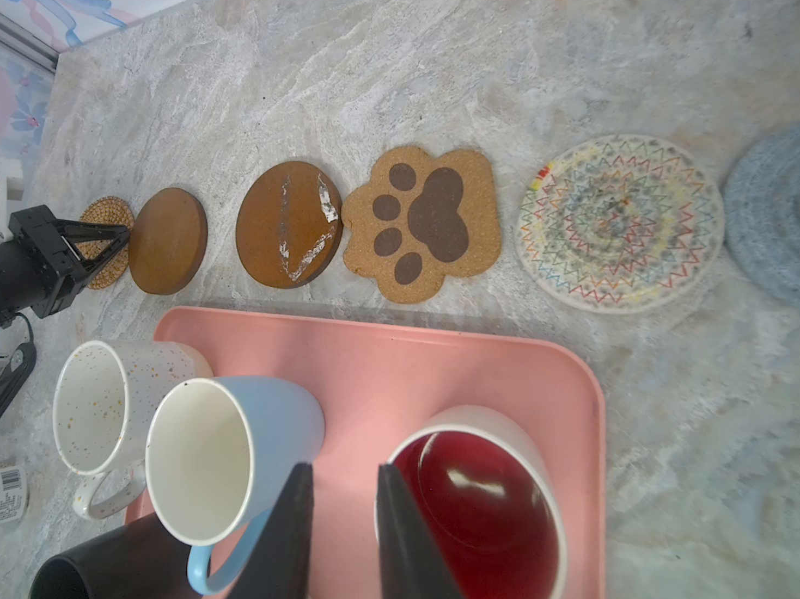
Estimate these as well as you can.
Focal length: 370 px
Operator: For my lab report, what is the width of the cork paw coaster @ (421,219)? Give it in cm. Roughly is fine.
Robot: The real-world width of the cork paw coaster @ (421,219) is close to 12 centimeters.
Operator: The plain brown coaster @ (170,230) and the speckled cream mug @ (130,385): distance? Give it in cm. Roughly is fine.
Robot: The distance of the plain brown coaster @ (170,230) from the speckled cream mug @ (130,385) is about 19 centimeters.
Operator: Along the viewing direction, how far away is the cork paw coaster @ (421,219)? Give it in cm. Roughly is fine.
Robot: By my estimate, the cork paw coaster @ (421,219) is 29 centimeters from the camera.
